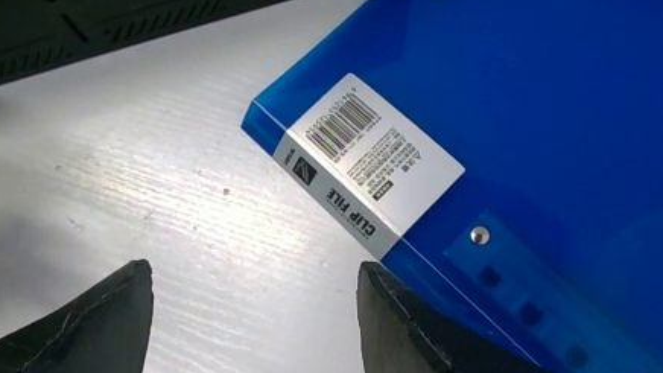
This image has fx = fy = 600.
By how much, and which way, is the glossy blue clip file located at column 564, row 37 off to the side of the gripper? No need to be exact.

14 centimeters right.

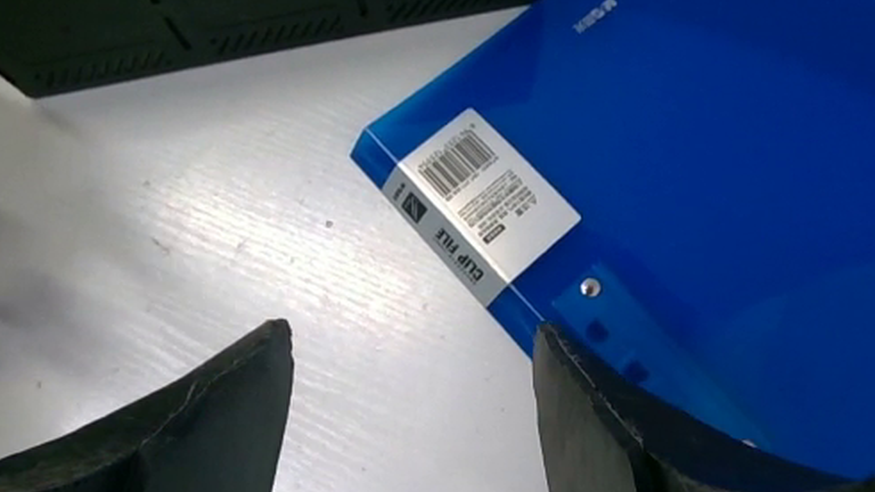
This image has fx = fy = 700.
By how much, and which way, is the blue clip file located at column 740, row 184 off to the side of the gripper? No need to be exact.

14 centimeters right.

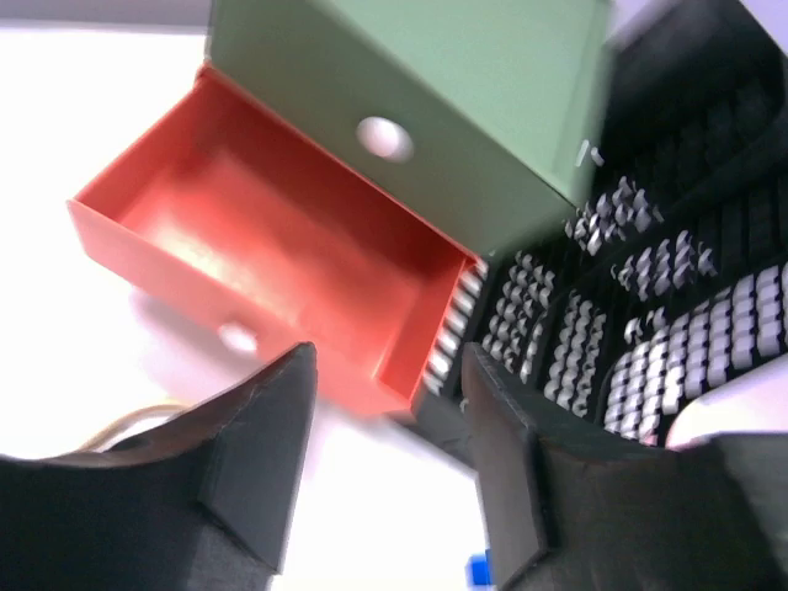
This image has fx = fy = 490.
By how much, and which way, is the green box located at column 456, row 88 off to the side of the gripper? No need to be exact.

3 centimeters right.

